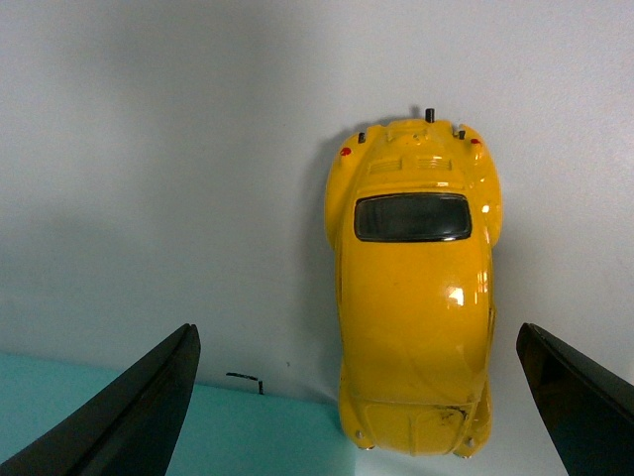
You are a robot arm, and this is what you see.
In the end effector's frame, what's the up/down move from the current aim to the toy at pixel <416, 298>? Roughly 1.8cm up.
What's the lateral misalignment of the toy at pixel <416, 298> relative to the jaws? Probably 1.2cm right.
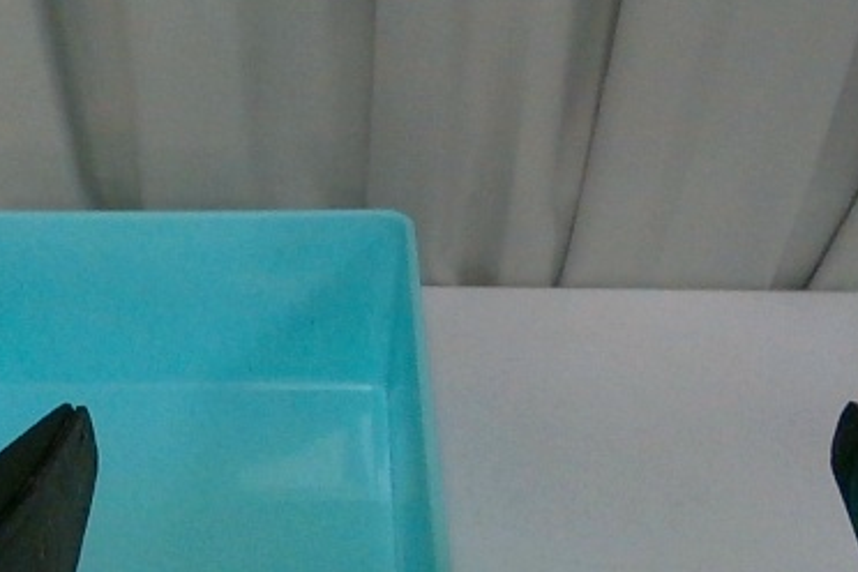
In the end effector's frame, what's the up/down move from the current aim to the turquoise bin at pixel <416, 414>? Roughly 15.6cm down.
